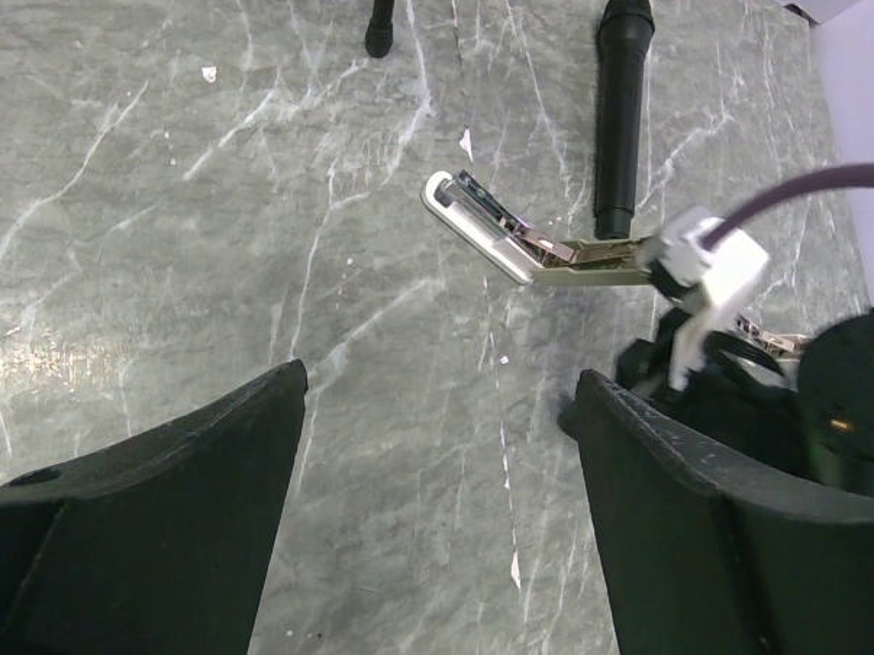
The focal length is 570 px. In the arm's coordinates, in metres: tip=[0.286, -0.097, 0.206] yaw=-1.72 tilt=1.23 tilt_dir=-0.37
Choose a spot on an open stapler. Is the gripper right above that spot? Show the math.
Open stapler: pixel (500, 242)
Where the gripper would land: (264, 425)
Error right in the image ≈ 0.140 m
Error up in the image ≈ 0.130 m
Image right, in the arm's axes = (cos(yaw), sin(yaw)) = (cos(-1.72), sin(-1.72)) = (-0.149, -0.989)
Image up, in the arm's axes = (-sin(yaw), cos(yaw)) = (0.989, -0.149)
Move = error right × image right + error up × image up = 0.140 × (-0.149, -0.989) + 0.130 × (0.989, -0.149) = (0.108, -0.158) m
New position = tip + move = (0.286, -0.097) + (0.108, -0.158) = (0.394, -0.255) m
Length of the move = √(0.108² + (-0.158)²) = 0.191 m
Lined up (within 0.02 m)? 0.191 ≥ 0.02, so no
